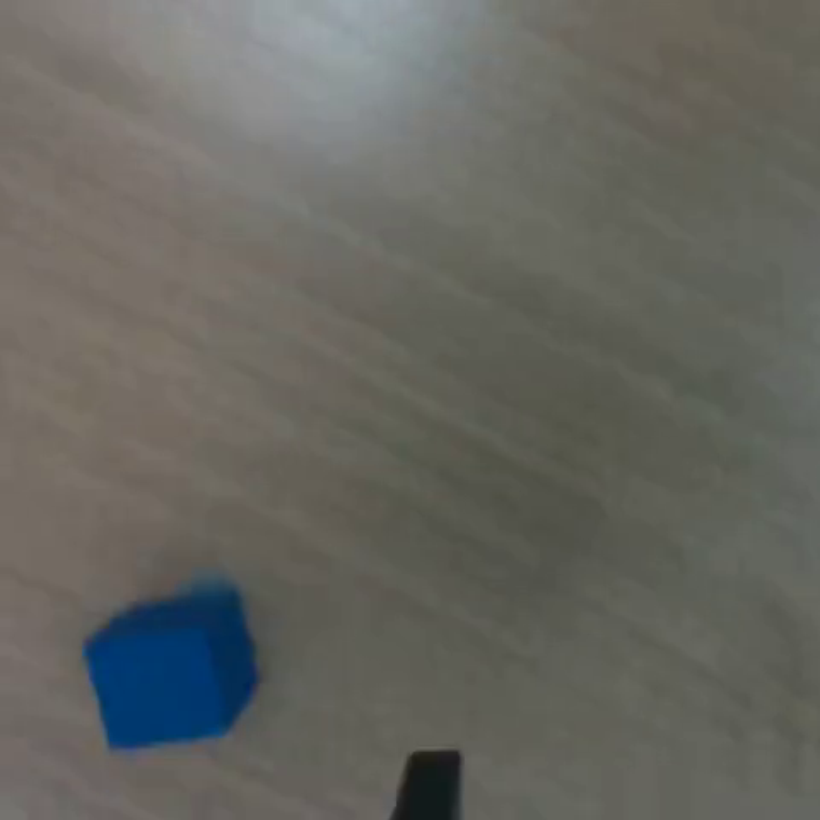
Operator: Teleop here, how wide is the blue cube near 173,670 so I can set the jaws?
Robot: 0.034 m
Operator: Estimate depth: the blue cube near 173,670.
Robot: 0.216 m
